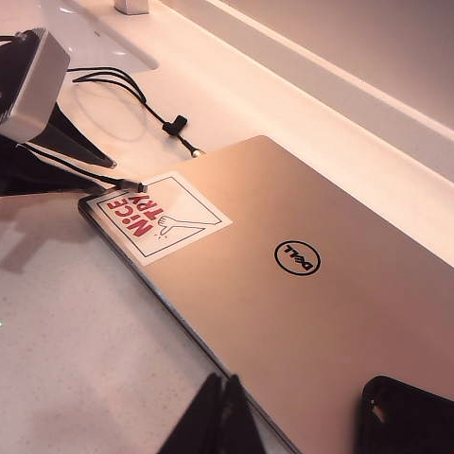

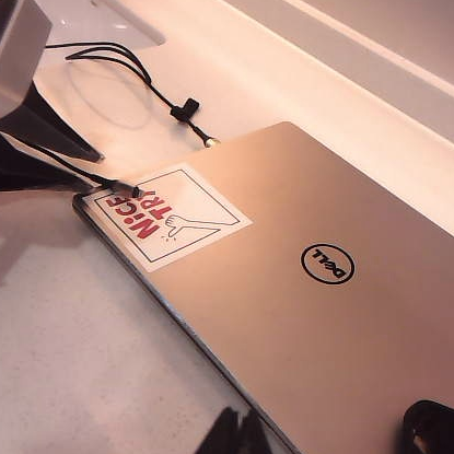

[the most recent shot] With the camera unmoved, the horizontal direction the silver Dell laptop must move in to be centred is left.
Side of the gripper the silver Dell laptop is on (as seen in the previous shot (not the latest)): right
